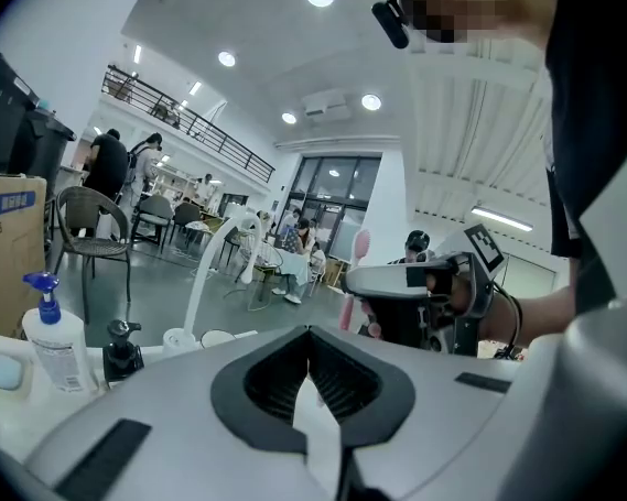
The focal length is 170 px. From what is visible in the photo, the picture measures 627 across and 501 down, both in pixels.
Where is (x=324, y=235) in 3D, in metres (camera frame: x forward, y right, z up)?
(5.682, 0.382, 0.530)

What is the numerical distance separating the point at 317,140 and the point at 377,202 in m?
3.275

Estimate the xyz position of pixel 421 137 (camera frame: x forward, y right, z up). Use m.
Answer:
(1.577, 1.333, 1.359)

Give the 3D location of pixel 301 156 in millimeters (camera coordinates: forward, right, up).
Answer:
(6355, -483, 3939)

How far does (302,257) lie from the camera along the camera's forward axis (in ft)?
7.218

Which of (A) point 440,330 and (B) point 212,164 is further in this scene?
(B) point 212,164

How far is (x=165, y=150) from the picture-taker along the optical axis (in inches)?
153.14

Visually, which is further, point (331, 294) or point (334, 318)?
point (331, 294)

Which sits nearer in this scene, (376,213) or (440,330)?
(440,330)

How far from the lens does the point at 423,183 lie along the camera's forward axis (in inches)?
94.62

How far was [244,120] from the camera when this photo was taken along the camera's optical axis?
202.50 inches

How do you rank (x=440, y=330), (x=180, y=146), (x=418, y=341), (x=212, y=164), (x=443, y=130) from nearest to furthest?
(x=440, y=330) < (x=418, y=341) < (x=443, y=130) < (x=180, y=146) < (x=212, y=164)

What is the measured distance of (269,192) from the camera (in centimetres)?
667.3

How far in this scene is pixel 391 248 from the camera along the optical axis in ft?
13.892

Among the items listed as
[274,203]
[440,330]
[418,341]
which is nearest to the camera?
[440,330]

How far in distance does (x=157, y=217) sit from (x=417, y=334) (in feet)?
9.893

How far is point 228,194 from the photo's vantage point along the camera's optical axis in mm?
6685

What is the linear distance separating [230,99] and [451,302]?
301.87 inches

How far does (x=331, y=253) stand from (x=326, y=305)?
112.72 inches

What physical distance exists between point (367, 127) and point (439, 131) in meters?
4.146

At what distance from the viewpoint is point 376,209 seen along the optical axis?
14.997 feet

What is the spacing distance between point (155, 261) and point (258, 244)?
7.193 ft

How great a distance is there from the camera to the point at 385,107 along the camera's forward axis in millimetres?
3654
